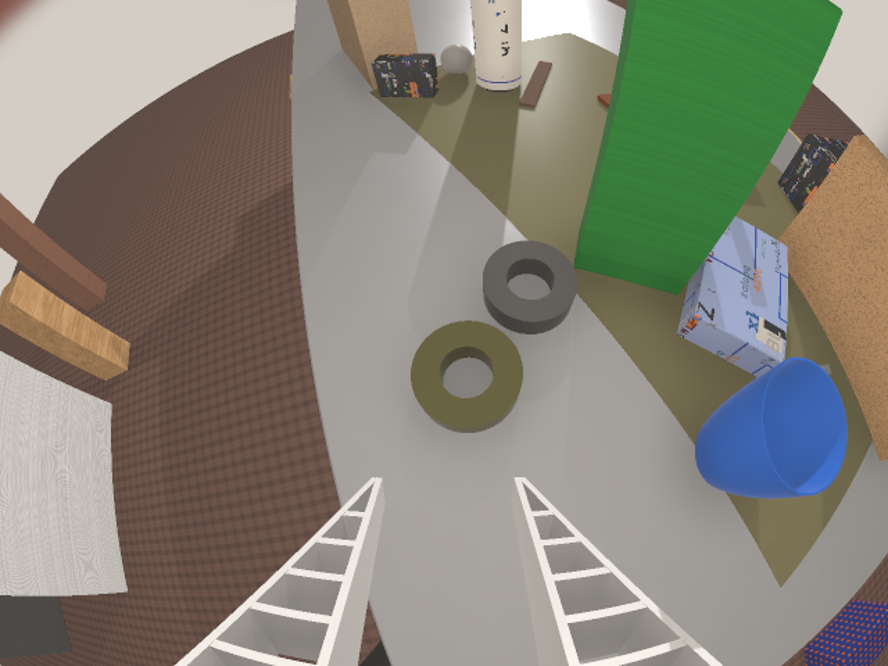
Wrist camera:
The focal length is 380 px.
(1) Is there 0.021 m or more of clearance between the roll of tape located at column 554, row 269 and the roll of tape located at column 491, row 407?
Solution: no
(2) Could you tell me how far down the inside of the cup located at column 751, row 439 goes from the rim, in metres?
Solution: 0.078 m
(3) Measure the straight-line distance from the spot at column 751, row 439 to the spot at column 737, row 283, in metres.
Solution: 0.130 m
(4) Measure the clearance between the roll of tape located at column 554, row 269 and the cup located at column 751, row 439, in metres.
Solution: 0.115 m
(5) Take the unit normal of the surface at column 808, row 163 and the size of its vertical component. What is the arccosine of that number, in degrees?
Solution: 90 deg
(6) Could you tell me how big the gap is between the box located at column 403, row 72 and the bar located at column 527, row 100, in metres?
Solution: 0.097 m
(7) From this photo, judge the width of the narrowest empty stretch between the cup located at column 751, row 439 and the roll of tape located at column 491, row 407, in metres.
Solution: 0.118 m
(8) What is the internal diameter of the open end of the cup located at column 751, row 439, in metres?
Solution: 0.067 m
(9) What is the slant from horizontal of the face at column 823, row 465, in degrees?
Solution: 89 deg
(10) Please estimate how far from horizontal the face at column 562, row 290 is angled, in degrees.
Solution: 1 deg
